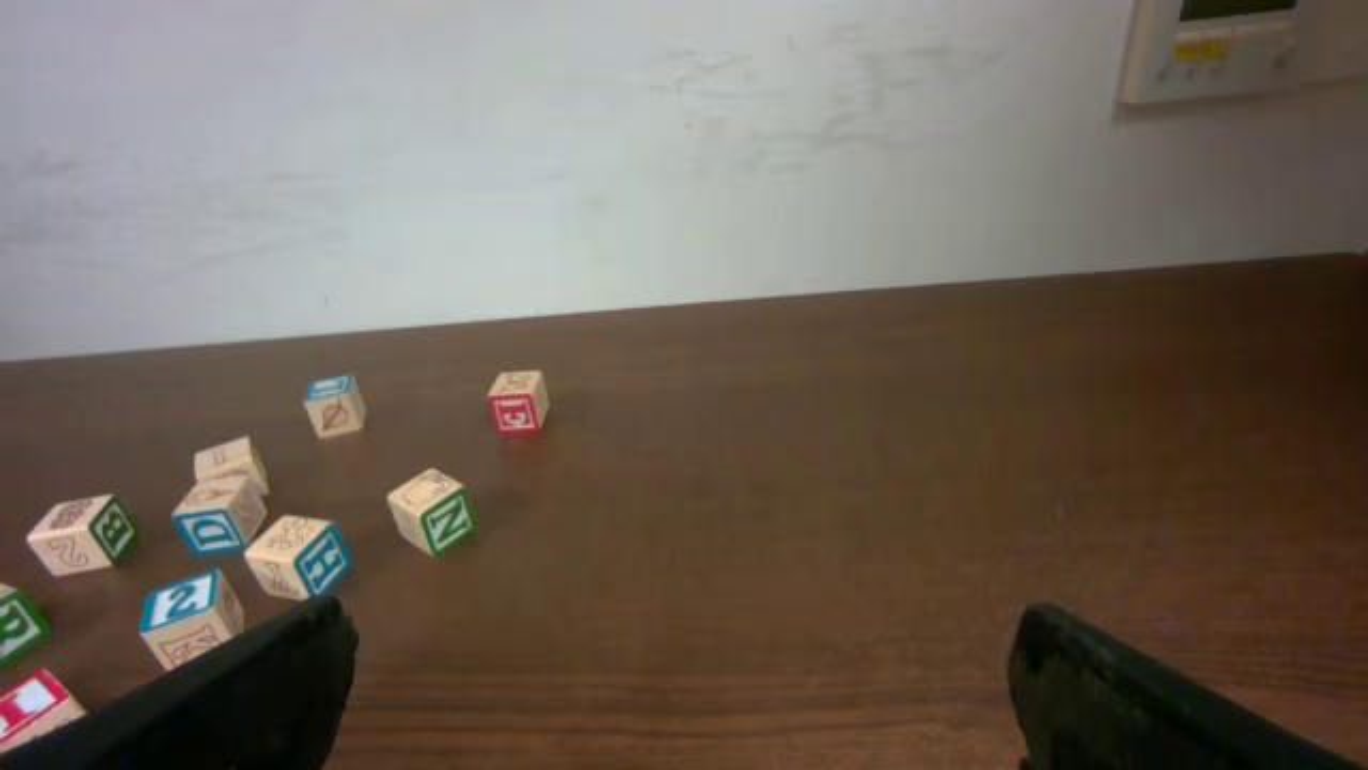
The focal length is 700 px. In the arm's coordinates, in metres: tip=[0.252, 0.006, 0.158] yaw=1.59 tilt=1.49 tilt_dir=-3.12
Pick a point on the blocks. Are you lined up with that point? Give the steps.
Blocks: at (432, 510)
Spot straight below the gripper: below the image
Error right in the image ≈ -0.143 m
Error up in the image ≈ 0.214 m
Image right, in the arm's axes = (cos(yaw), sin(yaw)) = (cos(1.59), sin(1.59)) = (-0.019, 1.000)
Image up, in the arm's axes = (-sin(yaw), cos(yaw)) = (-1.000, -0.019)
Move = error right · image right + error up · image up = -0.143 · (-0.019, 1.000) + 0.214 · (-1.000, -0.019) = (-0.211, -0.147) m
Goal = tip + move = (0.252, 0.006) + (-0.211, -0.147) = (0.041, -0.141) m
Distance to move = √((-0.211)² + (-0.147)²) = 0.257 m
Lined up (within 0.02 m)? 0.257 ≥ 0.02, so no
